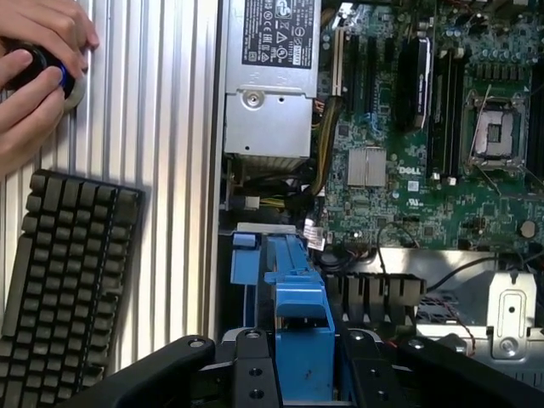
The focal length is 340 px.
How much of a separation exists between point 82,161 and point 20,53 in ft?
0.407

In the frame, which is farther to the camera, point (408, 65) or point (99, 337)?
point (99, 337)

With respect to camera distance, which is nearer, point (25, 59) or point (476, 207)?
point (25, 59)

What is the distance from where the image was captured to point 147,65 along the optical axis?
0.405 m

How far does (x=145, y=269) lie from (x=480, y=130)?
0.440 metres

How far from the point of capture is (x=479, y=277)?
0.340 m

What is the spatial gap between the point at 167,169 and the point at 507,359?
41.9cm

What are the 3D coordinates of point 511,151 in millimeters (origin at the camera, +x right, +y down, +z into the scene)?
(290, -68, 400)

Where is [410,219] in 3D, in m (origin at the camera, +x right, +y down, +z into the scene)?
(0.164, 0.014, 0.395)

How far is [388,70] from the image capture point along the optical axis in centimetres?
39.6

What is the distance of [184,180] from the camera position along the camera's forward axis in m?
0.411

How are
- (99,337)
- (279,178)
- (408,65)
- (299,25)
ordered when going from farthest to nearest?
(99,337), (408,65), (279,178), (299,25)

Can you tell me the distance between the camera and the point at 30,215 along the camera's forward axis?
37.1 centimetres

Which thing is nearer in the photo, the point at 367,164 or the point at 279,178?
the point at 279,178

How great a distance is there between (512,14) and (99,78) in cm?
49.8

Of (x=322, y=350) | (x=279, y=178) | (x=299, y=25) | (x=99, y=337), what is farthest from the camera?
(x=99, y=337)

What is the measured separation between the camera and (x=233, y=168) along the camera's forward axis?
278mm

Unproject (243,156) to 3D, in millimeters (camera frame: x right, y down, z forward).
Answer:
(-22, -40, 261)

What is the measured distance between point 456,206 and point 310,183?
0.651 ft

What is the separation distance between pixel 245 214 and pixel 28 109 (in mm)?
246

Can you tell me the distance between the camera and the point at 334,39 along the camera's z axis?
0.381 metres

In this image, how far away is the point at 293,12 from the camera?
0.792 feet

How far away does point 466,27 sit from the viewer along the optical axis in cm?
39.5
